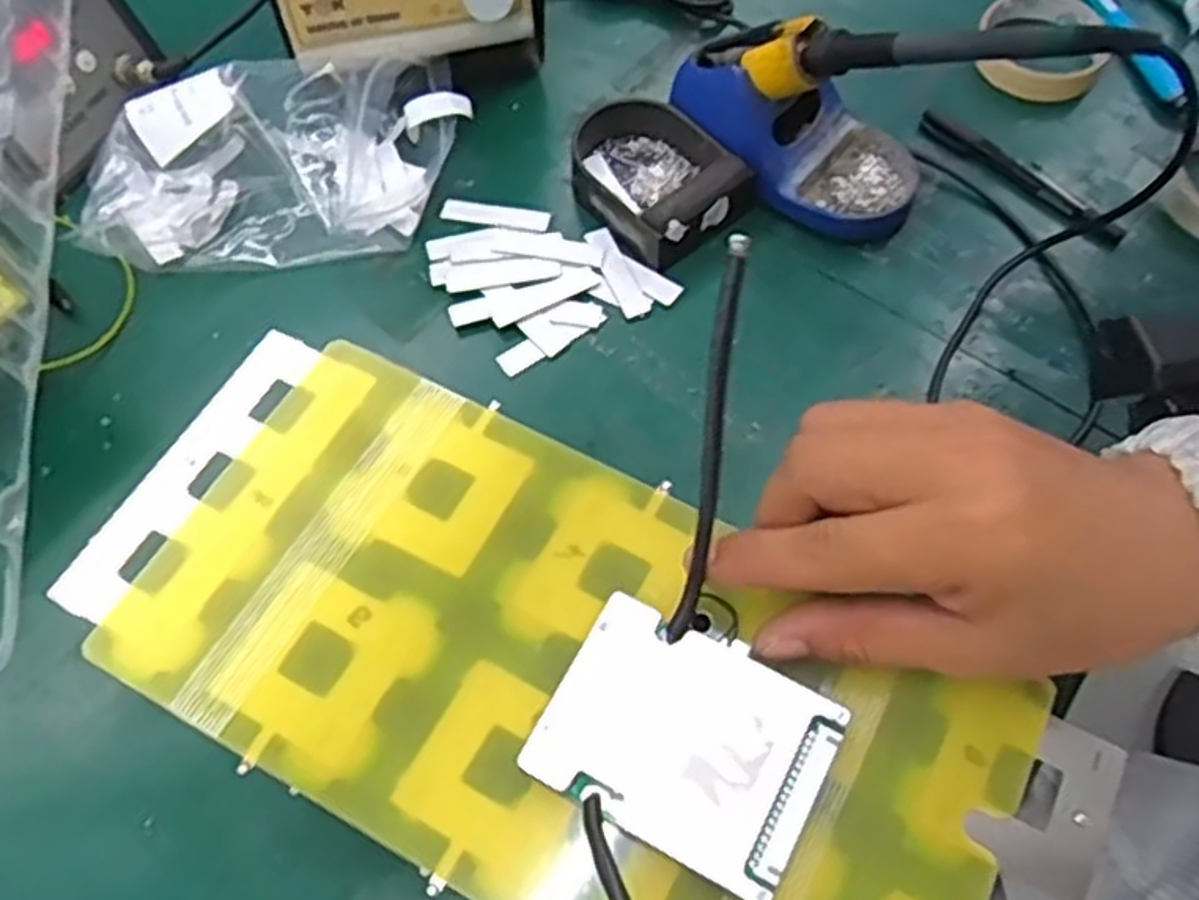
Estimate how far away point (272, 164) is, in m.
0.53
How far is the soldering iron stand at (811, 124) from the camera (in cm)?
55.5
